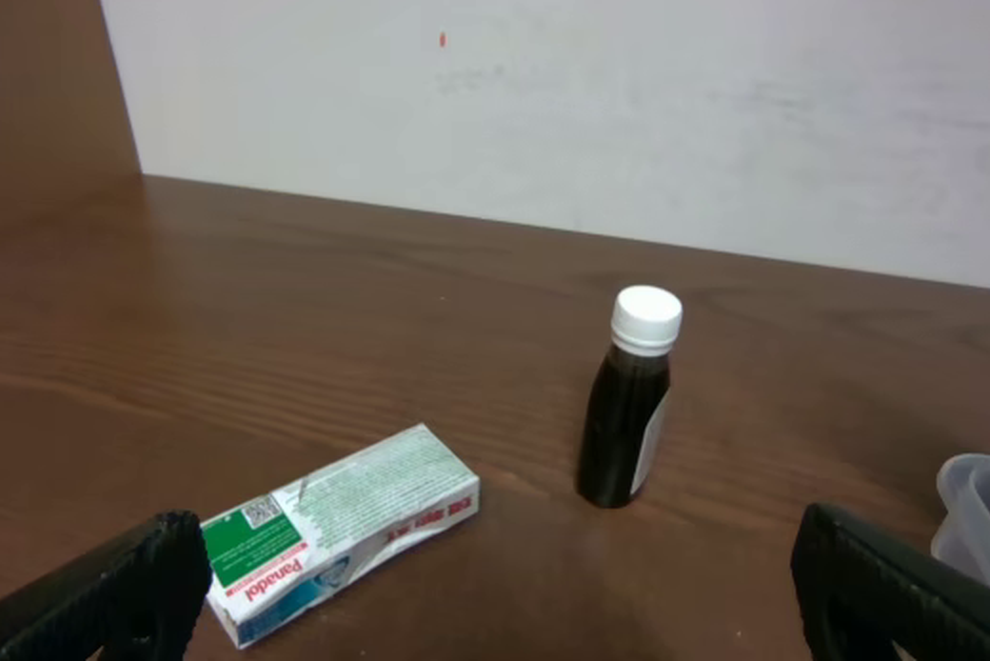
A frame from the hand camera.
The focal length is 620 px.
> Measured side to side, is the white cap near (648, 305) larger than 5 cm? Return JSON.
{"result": false}
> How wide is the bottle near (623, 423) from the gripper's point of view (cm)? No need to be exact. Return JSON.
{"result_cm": 3}
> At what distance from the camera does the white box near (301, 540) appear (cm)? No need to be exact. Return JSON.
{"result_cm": 26}
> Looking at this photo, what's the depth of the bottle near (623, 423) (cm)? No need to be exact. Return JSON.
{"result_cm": 29}
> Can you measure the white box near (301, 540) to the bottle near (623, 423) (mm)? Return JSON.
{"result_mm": 152}
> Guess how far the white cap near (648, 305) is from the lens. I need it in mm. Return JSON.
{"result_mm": 272}
